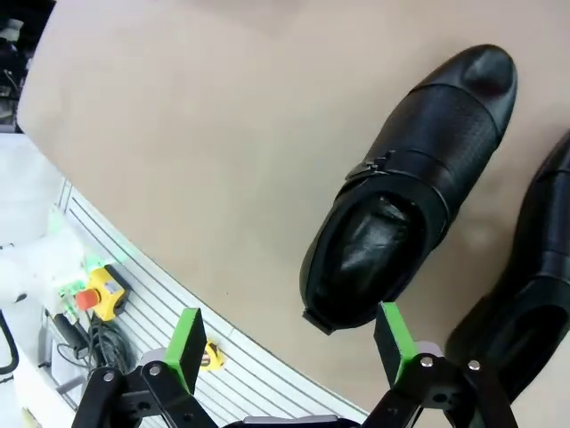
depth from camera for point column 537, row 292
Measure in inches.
about 6.5 inches
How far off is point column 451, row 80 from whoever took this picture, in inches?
about 8.2 inches
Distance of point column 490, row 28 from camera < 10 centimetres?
no
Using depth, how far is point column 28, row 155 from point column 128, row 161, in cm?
about 148.1 centimetres
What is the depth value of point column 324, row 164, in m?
about 0.291 metres
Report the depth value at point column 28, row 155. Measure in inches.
about 50.4 inches
